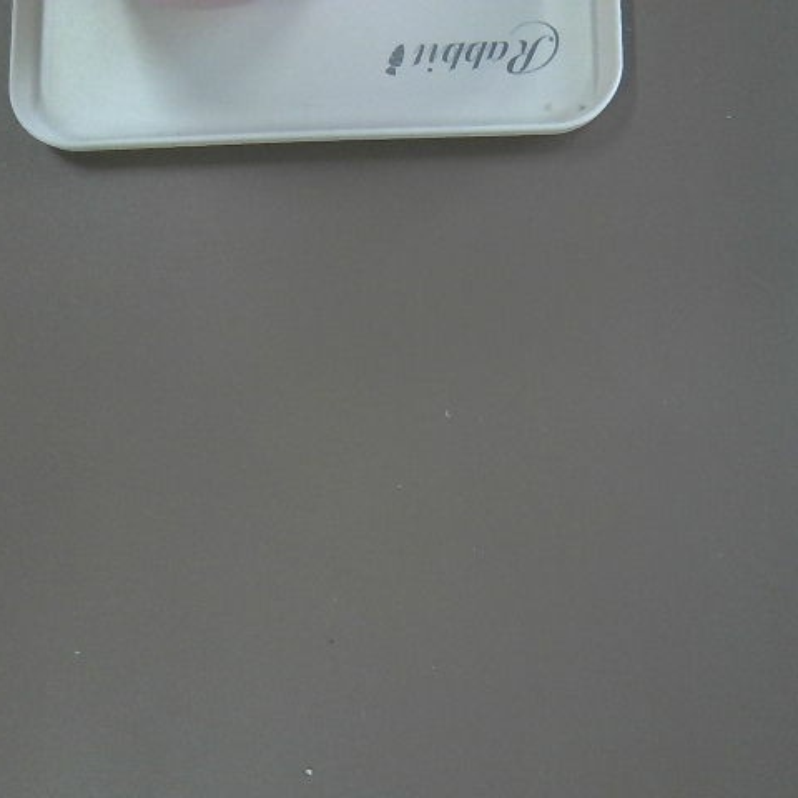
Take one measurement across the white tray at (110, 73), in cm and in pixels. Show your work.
Physical span ~ 30.9 cm
Edges: (10, 74), (620, 74)
Span in the image = 620 - 10 = 610 px
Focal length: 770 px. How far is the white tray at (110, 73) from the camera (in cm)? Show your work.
Distance = focal length * physical span / span in the image = 770 * 30.9 / 610 = 39.0 cm
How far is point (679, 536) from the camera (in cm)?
36.8
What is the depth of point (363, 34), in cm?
39.2
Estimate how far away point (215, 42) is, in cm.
39.5
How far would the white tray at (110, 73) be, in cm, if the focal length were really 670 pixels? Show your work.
Distance = focal length * physical span / span in the image = 670 * 30.9 / 610 = 33.9 cm
